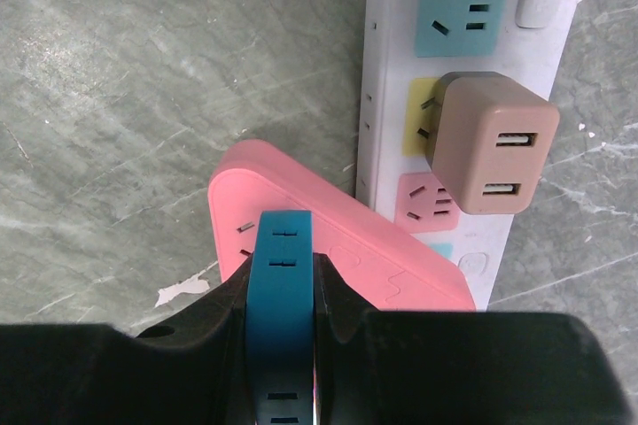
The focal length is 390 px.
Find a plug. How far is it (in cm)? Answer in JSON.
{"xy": [494, 126], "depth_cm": 12.0}
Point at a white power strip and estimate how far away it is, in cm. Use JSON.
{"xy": [525, 59], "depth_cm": 15.9}
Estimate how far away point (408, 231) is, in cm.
19.4
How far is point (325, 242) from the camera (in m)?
0.154
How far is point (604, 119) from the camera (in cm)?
22.2
